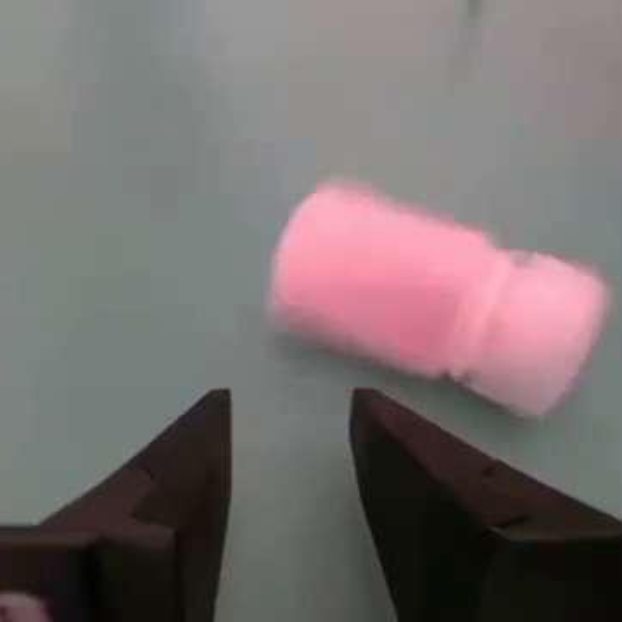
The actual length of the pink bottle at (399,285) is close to 65mm.
